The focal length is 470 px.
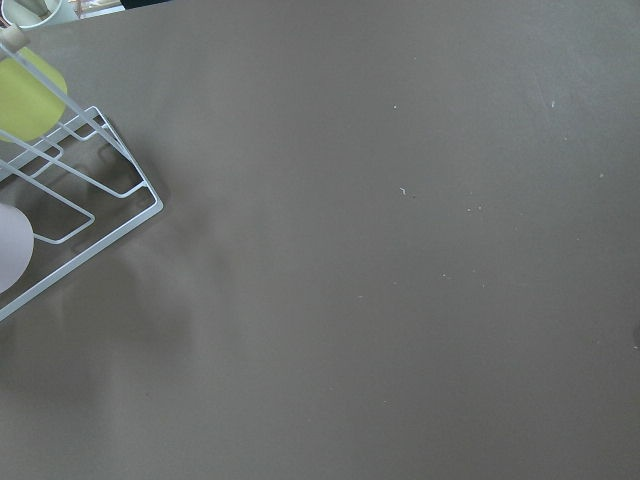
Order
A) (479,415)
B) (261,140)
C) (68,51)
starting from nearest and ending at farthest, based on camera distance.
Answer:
(479,415), (261,140), (68,51)

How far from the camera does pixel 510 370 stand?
14.87 inches

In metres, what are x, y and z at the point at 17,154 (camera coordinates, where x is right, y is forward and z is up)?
(-0.304, 0.465, 0.089)

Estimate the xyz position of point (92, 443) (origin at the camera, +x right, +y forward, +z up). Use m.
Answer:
(-0.192, 0.390, -0.169)

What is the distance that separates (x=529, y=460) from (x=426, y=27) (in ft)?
1.331

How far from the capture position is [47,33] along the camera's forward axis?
509 mm

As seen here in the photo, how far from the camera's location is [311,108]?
457mm

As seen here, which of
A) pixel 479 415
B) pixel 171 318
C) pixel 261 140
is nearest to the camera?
pixel 479 415

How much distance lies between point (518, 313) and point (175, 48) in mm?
425

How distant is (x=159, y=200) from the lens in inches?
17.07

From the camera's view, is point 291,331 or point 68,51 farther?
point 68,51

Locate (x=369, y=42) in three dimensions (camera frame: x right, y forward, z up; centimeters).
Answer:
(5.0, 47.1, 20.3)

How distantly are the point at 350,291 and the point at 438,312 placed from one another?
77mm

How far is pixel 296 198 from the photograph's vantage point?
1.420ft

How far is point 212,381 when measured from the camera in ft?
1.296

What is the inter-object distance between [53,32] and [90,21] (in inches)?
1.69

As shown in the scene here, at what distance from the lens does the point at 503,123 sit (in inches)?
17.14

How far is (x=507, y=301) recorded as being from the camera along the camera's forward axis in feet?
1.287

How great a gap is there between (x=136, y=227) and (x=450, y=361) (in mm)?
307

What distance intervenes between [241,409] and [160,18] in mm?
411

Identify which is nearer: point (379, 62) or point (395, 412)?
point (395, 412)

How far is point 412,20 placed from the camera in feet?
1.553

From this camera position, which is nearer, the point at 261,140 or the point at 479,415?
the point at 479,415
